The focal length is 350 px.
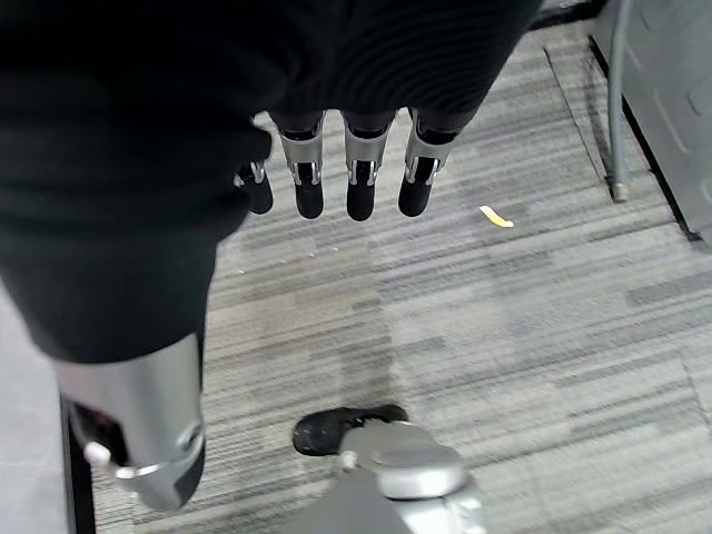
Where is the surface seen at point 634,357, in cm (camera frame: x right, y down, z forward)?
(49.1, 12.4, 58.1)

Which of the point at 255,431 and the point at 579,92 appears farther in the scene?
the point at 579,92

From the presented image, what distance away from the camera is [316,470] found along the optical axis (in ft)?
1.836

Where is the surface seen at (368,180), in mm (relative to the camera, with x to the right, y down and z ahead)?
(14, -50, 169)

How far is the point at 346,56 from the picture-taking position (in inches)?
2.62

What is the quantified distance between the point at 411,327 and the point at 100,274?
552 millimetres

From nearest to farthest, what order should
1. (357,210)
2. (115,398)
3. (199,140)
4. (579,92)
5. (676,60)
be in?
(199,140) < (115,398) < (357,210) < (676,60) < (579,92)

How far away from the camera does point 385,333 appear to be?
0.603 m

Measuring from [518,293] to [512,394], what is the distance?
17.1 cm

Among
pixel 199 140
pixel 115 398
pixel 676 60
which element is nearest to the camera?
pixel 199 140

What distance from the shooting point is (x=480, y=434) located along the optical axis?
1.850ft

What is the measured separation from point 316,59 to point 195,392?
12.4 cm

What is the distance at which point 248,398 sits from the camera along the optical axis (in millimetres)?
586

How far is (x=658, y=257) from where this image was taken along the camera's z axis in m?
0.614

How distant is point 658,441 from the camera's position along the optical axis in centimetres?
55.3

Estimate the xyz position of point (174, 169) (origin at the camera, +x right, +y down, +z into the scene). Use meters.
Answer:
(-0.036, -0.025, 0.076)

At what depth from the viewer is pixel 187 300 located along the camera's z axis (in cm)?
10.8

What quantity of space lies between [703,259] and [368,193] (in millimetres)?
762

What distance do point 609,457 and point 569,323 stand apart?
0.216 metres

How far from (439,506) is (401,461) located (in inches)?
1.60

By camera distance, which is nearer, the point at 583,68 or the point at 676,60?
the point at 676,60

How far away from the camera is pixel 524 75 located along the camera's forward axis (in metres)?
0.702

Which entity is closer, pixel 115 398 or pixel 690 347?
pixel 115 398
